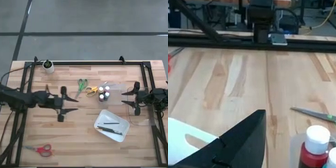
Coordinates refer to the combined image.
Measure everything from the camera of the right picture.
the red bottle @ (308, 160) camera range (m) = 0.242
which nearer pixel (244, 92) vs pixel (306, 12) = pixel (244, 92)
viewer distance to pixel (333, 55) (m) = 0.706
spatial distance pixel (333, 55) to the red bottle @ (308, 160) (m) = 0.538
